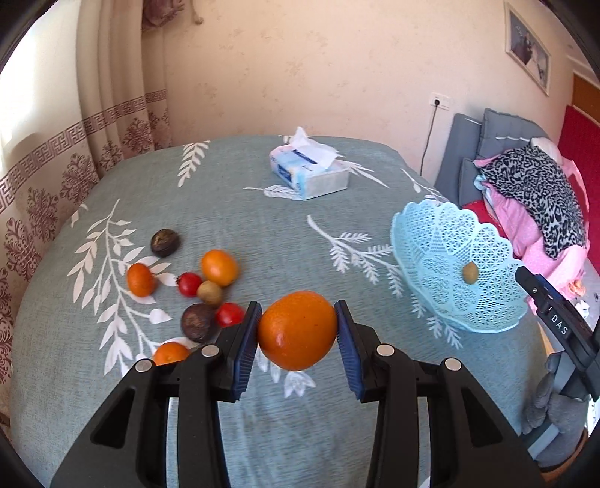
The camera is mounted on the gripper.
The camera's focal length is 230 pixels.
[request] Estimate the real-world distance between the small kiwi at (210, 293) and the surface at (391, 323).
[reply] 190 millimetres
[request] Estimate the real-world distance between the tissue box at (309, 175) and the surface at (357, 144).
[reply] 264 millimetres
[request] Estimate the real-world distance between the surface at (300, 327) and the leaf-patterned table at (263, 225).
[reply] 236 millimetres
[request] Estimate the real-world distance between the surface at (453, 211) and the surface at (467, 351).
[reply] 207 millimetres
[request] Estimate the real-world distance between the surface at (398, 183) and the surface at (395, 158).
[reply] 125 millimetres
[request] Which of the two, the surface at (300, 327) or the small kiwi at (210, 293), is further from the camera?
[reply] The small kiwi at (210, 293)
